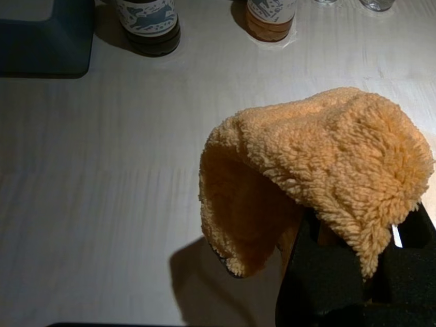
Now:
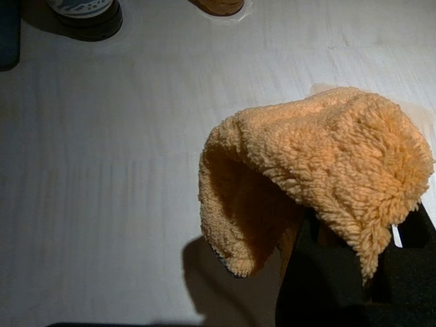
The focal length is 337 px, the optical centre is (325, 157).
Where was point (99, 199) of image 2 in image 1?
[145, 202]
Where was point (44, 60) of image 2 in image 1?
[109, 71]
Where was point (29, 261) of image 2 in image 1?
[78, 253]
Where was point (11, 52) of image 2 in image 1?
[82, 62]
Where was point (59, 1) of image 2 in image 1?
[133, 21]
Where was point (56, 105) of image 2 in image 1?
[115, 112]
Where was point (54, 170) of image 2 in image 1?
[108, 171]
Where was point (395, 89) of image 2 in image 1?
[424, 121]
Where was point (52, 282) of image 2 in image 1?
[97, 276]
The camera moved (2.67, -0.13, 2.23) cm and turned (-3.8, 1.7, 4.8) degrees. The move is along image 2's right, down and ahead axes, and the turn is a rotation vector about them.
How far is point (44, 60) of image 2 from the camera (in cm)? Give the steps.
Match in image 1: (109, 71)
Lens distortion: small
With the camera's turn undone = (109, 71) rotated by (3.8, -1.7, -4.8) degrees = (83, 64)
Shift in x = 83 - 44 = 39 px
Pixels from centre = 83 - 325 = -242 px
Depth = (focal length * move right - pixels from centre * move ahead) / shift = (337 * 2.67 - (-242) * 2.23) / 39 = (899.79 - (-539.66)) / 39 = 1439.45 / 39 = 36.9 cm
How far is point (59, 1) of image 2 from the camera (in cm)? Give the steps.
Match in image 1: (133, 21)
Lens distortion: small
With the camera's turn undone = (133, 21) rotated by (3.8, -1.7, -4.8) degrees = (102, 9)
Shift in x = 102 - 59 = 43 px
Pixels from centre = 102 - 325 = -223 px
Depth = (focal length * move right - pixels from centre * move ahead) / shift = (337 * 2.67 - (-223) * 2.23) / 43 = (899.79 - (-497.29)) / 43 = 1397.08 / 43 = 32.5 cm
